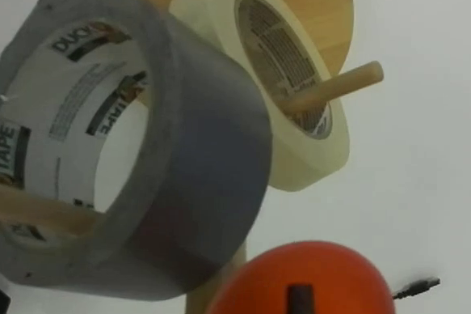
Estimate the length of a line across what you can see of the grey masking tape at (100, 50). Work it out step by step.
Physical size ≈ 8.8 cm
Edge pixels: (81, 292), (162, 12)
Size in pixels = √((162 − 81)² + (292 − 12)²) = 291 px
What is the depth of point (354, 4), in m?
0.370
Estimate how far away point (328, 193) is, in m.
0.493
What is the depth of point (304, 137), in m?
0.272
